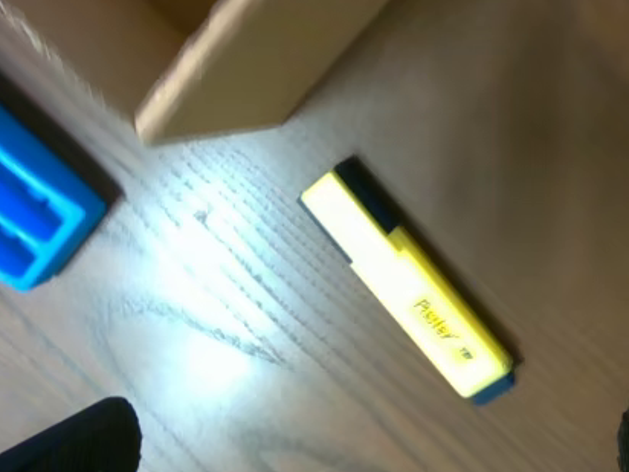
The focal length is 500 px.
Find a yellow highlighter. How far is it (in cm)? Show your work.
Position in the image: (353, 211)
Edges: (325, 176), (496, 396)
Apparent span = sqrt((496 - 325)^2 + (396 - 176)^2) = 279 px
True span: about 11.6 cm
Distance from the camera = focal length * true span / apparent span = 500 * 11.6 / 279 = 20.8 cm
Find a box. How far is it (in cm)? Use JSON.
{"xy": [203, 55], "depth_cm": 9.3}
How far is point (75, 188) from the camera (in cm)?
20.4
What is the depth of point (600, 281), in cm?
20.2
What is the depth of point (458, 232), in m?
0.202
